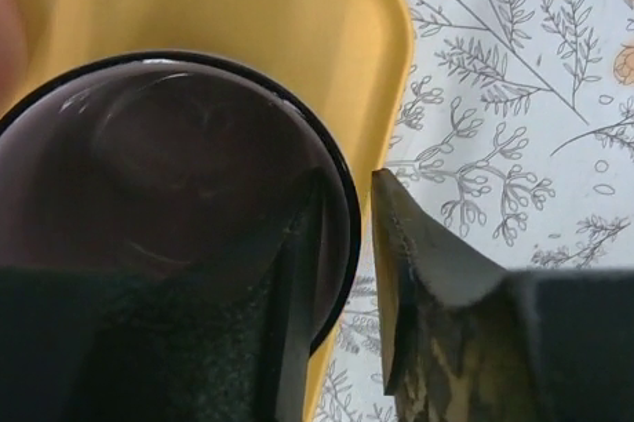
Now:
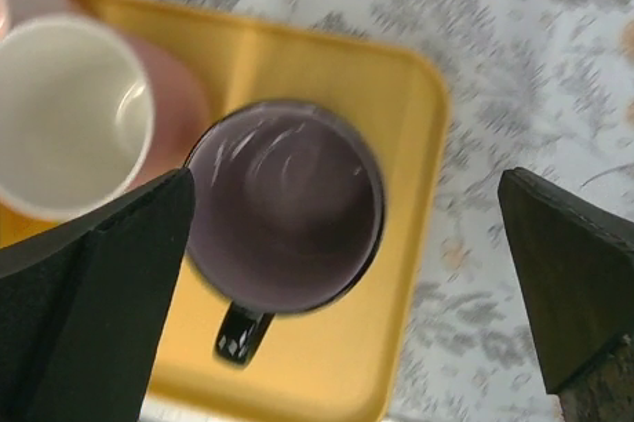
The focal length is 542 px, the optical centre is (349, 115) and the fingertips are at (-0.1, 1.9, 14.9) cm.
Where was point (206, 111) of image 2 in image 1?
[17, 33]
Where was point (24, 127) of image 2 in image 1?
out of view
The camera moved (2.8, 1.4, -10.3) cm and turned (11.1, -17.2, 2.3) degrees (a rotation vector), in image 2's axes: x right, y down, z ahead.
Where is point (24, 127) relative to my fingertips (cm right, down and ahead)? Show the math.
Match in image 1: out of view, so can't triangulate
Depth: about 24.1 cm
Right of the camera: about -14.7 cm
Down from the camera: about 0.6 cm
From the fingertips = (right, down, depth) - fingertips = (-14.7, 0.6, 24.1) - (-0.1, 1.9, 14.9) = (-14.6, -1.3, 9.2) cm
Between the fingers? no
